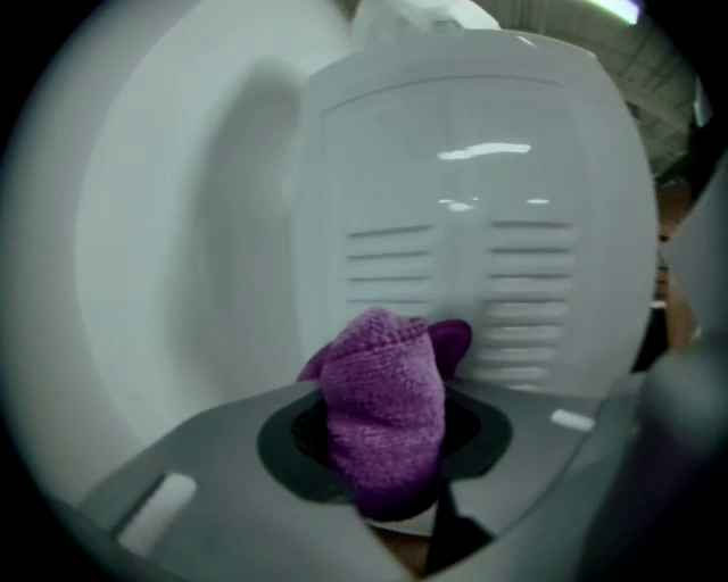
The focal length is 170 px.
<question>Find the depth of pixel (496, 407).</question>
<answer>5.2cm.</answer>
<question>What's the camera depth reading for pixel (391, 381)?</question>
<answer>6.3cm.</answer>
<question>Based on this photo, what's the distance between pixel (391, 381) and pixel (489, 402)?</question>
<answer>4.4cm.</answer>
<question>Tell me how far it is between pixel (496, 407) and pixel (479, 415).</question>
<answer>0.8cm.</answer>
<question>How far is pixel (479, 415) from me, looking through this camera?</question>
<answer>5.2cm.</answer>
